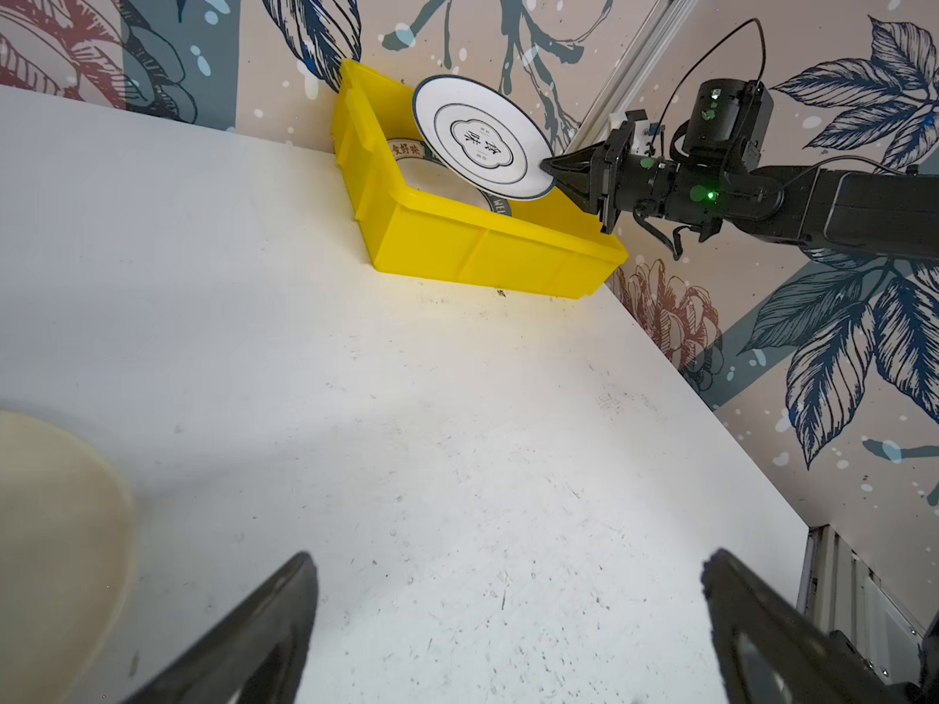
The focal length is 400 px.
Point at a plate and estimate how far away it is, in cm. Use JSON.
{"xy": [486, 140], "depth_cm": 46.0}
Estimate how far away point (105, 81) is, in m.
0.352
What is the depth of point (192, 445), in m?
0.226
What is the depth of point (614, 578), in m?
0.331
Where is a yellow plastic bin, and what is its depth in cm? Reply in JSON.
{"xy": [544, 250], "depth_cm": 48.4}
